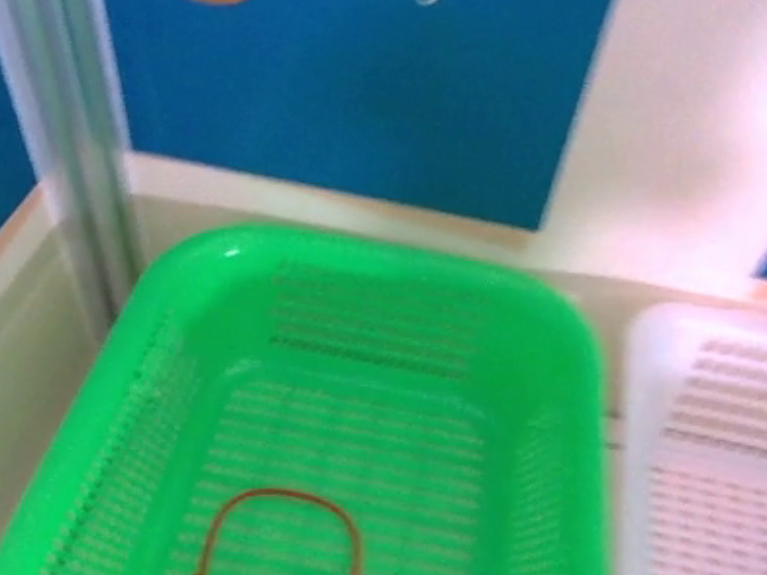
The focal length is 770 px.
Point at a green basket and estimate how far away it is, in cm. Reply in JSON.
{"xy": [383, 267], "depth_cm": 46.9}
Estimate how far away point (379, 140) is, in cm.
42.3
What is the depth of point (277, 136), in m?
0.437
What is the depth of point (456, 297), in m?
0.472
